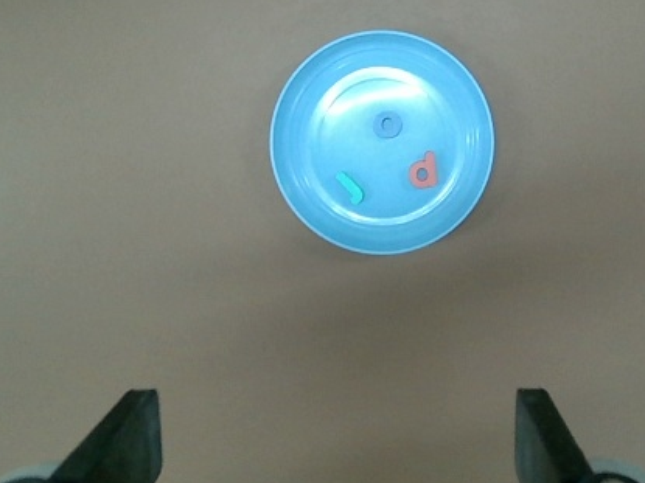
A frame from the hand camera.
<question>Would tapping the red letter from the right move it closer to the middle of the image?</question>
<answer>Yes.</answer>
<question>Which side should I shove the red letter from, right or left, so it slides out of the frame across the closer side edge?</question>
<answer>Left.</answer>
